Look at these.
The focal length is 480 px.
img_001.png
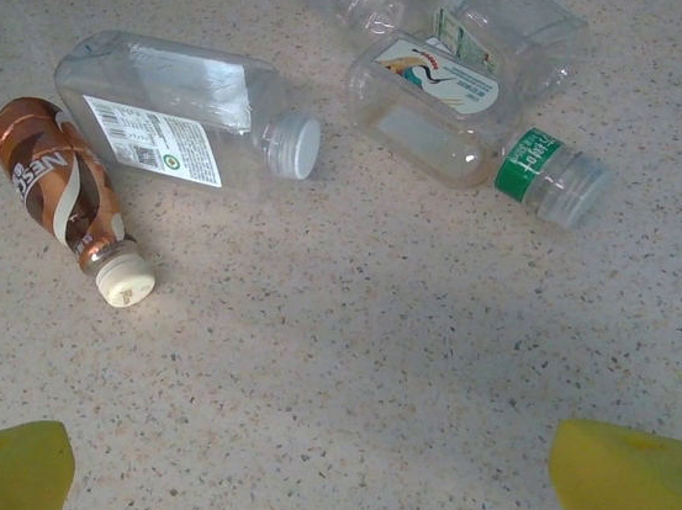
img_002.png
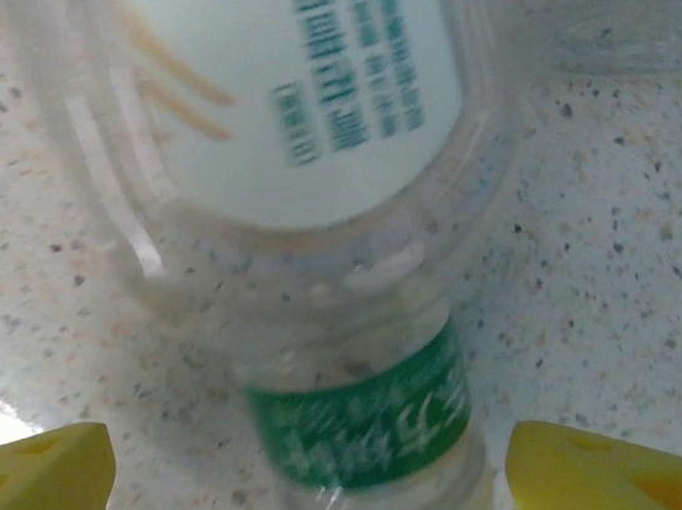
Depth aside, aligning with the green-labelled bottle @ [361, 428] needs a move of 0.7 cm to the right and 2.3 cm up.
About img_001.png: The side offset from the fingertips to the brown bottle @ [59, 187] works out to 15.2 cm to the left.
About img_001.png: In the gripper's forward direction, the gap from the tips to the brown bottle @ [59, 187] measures 21.8 cm.
